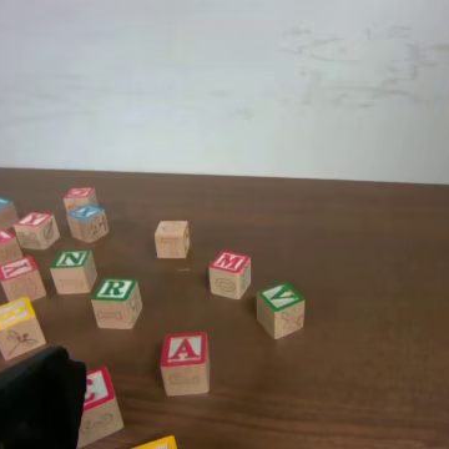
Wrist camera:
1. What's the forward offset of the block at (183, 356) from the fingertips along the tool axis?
14.3 cm.
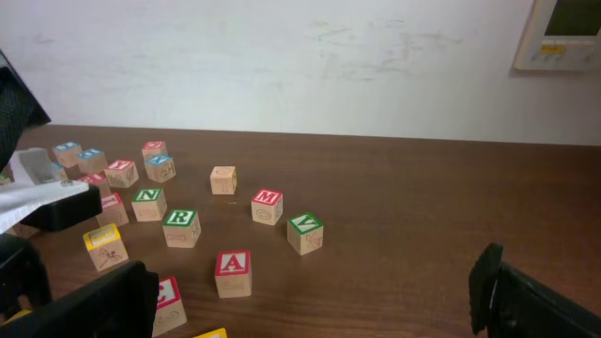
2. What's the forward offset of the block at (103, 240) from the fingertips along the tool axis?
17.6 cm.
